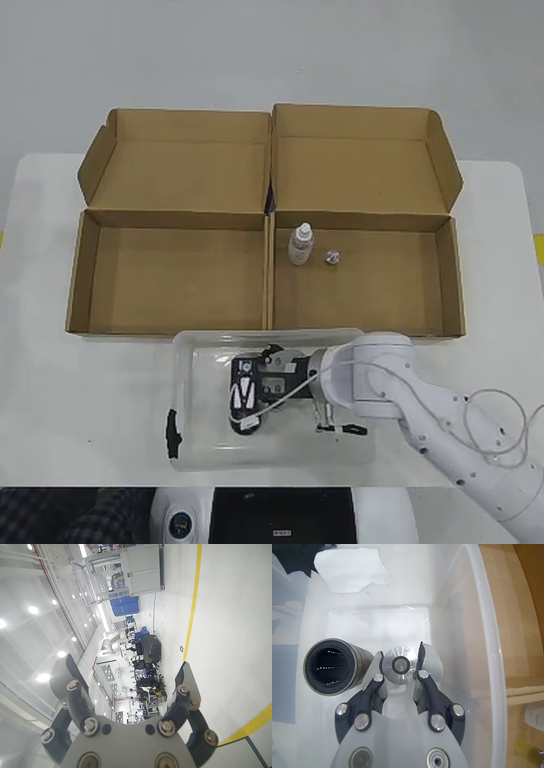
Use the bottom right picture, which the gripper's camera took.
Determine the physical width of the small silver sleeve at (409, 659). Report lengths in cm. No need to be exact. 4 cm
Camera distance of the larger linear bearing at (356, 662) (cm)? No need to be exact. 9 cm
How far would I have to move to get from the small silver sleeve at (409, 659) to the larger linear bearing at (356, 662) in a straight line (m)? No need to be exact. 0.05 m
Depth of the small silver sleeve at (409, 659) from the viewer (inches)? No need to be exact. 4 in
